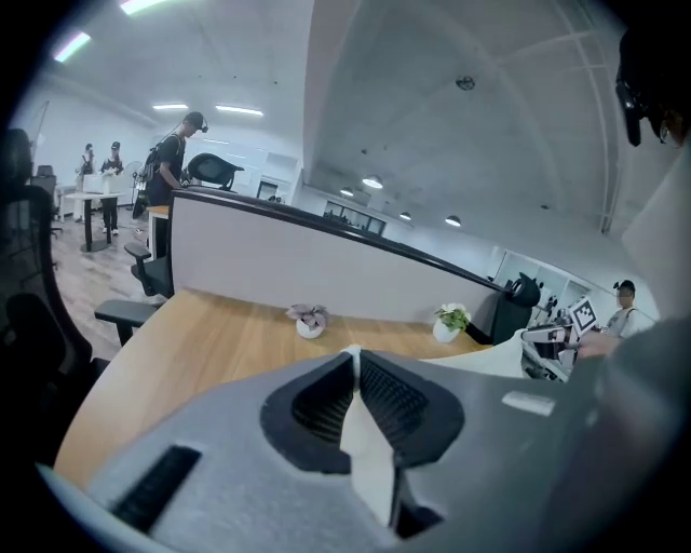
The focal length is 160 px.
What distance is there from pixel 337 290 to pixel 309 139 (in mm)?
2551

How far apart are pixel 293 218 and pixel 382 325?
0.403 meters

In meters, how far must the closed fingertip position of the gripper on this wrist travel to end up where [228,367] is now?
0.245

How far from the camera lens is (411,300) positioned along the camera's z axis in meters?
0.539

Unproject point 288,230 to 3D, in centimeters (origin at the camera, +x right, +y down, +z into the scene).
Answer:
(-13.5, -9.9, 34.8)

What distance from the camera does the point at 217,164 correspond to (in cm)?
54.4

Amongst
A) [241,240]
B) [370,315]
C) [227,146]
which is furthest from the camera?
[227,146]

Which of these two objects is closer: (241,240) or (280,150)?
(241,240)

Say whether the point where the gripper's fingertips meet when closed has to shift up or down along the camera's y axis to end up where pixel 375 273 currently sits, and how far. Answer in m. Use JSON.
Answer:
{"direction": "up", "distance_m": 0.056}

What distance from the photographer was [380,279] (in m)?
0.466

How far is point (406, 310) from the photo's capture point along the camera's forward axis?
21.65 inches

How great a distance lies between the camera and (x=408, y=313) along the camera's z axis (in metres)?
0.561

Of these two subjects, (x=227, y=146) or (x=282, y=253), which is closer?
(x=282, y=253)

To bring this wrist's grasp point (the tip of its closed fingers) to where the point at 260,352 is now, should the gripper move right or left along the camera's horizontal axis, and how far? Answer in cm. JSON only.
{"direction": "left", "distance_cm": 17.1}

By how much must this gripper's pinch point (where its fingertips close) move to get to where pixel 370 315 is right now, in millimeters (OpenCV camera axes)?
(62, 79, 403)

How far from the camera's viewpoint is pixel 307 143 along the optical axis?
2.066m

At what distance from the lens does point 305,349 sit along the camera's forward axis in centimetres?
31.3

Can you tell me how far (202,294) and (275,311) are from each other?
7.77 inches

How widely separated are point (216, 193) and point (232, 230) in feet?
0.338

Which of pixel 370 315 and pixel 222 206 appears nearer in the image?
pixel 222 206

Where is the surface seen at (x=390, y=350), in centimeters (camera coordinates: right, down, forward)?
(10.7, 19.8, 39.6)

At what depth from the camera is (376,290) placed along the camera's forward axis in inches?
18.81

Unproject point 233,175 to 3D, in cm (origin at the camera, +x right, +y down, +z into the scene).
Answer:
(-59.5, -51.3, 66.3)

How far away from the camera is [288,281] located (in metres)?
0.394

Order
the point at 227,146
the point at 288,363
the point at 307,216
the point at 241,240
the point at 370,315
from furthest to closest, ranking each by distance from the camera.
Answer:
the point at 227,146 → the point at 370,315 → the point at 307,216 → the point at 241,240 → the point at 288,363

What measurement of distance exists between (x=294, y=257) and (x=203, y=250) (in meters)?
0.221

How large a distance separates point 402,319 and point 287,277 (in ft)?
1.358
